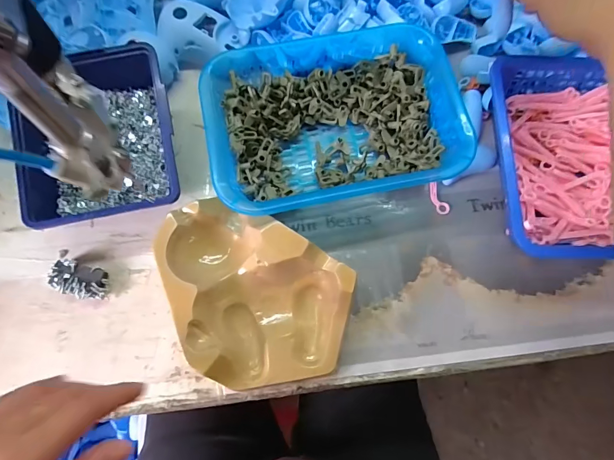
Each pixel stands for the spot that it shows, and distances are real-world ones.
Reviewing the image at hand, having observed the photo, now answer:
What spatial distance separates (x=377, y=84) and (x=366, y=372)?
0.302 m

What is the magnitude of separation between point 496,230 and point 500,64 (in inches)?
6.71

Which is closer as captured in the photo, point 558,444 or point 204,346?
point 204,346

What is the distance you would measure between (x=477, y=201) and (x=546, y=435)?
866mm

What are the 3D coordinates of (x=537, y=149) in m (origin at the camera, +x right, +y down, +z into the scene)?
(0.250, -0.087, 0.398)

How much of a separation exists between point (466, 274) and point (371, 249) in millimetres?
101

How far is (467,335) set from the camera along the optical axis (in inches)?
14.34

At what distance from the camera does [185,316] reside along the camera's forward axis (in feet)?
1.040

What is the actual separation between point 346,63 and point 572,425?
3.337ft

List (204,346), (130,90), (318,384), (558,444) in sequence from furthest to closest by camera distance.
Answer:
(558,444), (130,90), (318,384), (204,346)

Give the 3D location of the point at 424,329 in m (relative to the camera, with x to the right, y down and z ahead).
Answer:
(0.118, 0.099, 0.367)

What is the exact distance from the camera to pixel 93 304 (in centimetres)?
36.9

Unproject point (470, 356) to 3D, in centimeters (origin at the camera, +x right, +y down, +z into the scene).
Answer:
(15.7, 12.2, 35.5)

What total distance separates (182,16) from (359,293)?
0.373 metres

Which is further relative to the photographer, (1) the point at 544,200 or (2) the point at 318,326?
(1) the point at 544,200

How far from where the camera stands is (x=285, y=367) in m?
0.323

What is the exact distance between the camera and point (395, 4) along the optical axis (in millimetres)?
456

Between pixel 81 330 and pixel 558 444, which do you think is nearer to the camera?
pixel 81 330

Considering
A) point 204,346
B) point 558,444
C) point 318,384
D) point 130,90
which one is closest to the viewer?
point 204,346

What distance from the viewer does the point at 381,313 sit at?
0.370 meters

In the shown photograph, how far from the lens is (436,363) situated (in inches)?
14.03

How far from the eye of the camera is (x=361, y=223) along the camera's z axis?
396 millimetres

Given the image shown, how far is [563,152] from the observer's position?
0.397 metres
